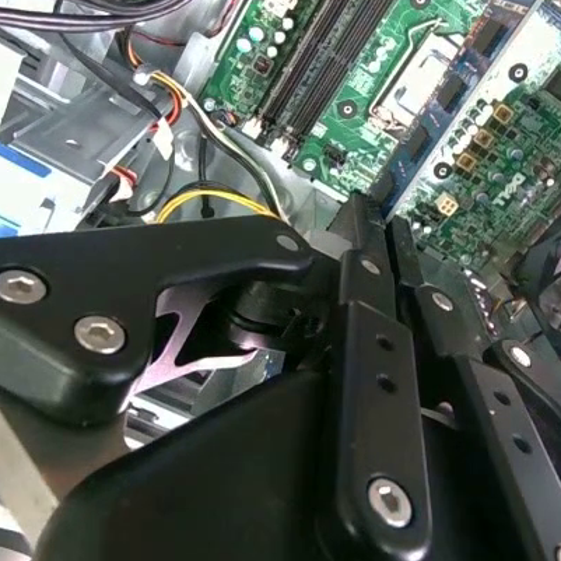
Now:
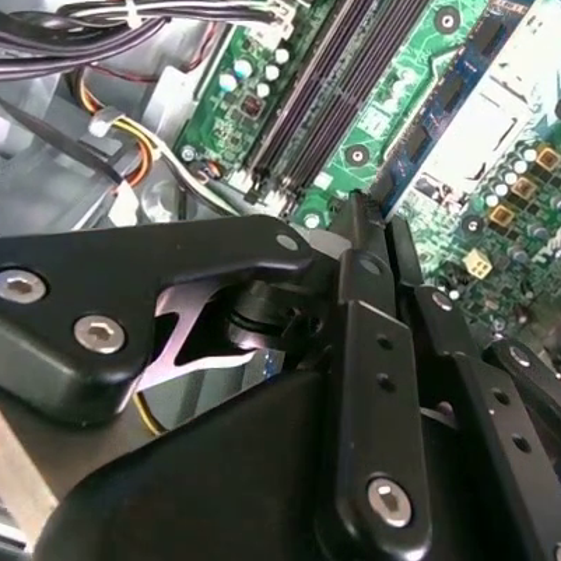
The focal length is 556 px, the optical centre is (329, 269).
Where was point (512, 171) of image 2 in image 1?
[474, 124]
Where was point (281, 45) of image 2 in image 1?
[287, 14]
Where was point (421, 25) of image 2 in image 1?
[399, 2]
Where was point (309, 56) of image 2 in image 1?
[310, 24]
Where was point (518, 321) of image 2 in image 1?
[481, 255]
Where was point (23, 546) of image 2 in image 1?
hidden
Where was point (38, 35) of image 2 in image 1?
out of view
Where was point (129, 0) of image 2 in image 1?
out of view
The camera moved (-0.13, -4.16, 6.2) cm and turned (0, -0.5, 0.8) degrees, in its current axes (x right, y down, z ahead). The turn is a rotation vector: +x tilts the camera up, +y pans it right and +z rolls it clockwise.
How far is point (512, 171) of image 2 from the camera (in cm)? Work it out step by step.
Match in image 1: (474, 124)
Lens distortion: small
With the camera's turn undone = (474, 124) rotated by (0, 0.5, -0.8) degrees = (477, 122)
Disparity in y = 122 − 171 = -49 px
Pixels from centre = 122 − 269 = -147 px
Depth = (focal length × move down − pixels from centre × move ahead) / disparity = (556 × (-4.16) − (-147) × 6.2) / (-49) = (-2312.96 − (-911.4)) / (-49) = -1401.56 / (-49) = 28.6 cm
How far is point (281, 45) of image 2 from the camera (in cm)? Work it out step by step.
Match in image 1: (287, 14)
Lens distortion: small
With the camera's turn undone = (287, 14) rotated by (0, 0.5, -0.8) degrees = (288, 15)
Disparity in y = 15 − 45 = -30 px
Pixels from centre = 15 − 269 = -254 px
Depth = (focal length × move down − pixels from centre × move ahead) / disparity = (556 × (-4.16) − (-254) × 6.2) / (-30) = (-2312.96 − (-1574.8)) / (-30) = -738.16 / (-30) = 24.6 cm
